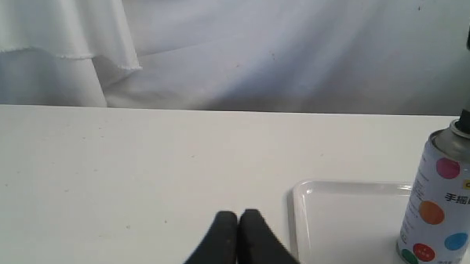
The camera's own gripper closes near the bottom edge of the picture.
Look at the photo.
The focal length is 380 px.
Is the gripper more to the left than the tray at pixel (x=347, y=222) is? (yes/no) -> Yes.
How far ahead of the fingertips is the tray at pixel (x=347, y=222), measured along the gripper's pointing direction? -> Around 28.7 centimetres.
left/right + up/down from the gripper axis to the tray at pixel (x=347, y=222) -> Right 12.8 centimetres, down 16.2 centimetres.
